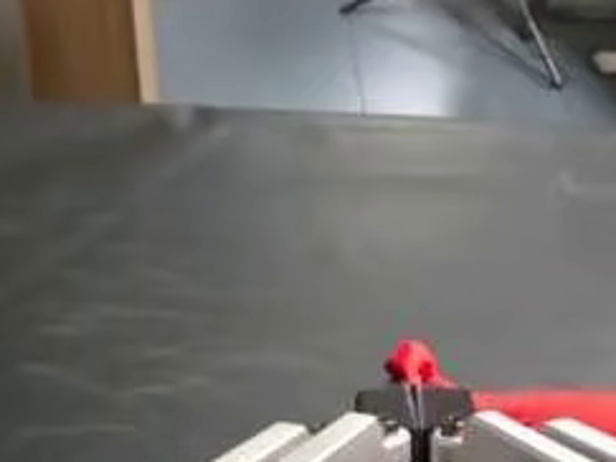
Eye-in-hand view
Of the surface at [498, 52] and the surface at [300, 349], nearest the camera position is the surface at [300, 349].
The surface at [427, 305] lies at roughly 12 in from the camera.
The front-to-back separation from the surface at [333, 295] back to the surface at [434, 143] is 3 in.
